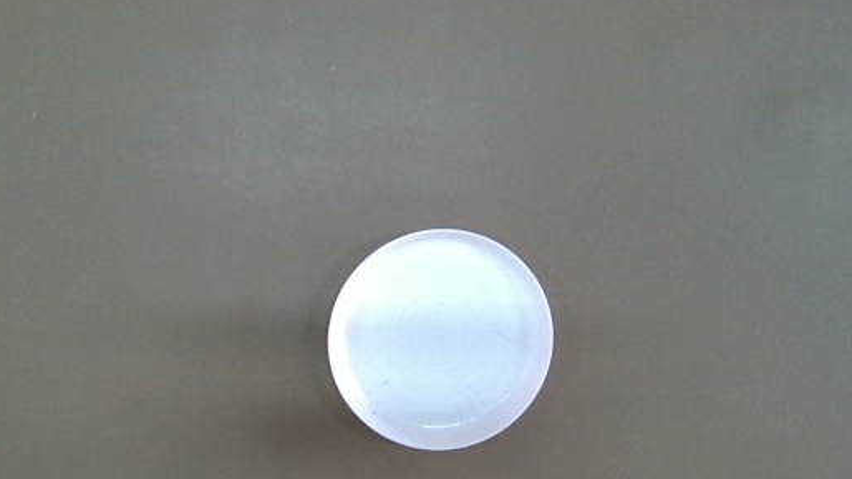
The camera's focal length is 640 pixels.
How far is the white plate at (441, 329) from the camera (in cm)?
52.7
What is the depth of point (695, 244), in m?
0.54
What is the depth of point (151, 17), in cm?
50.1
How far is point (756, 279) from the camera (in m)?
0.54
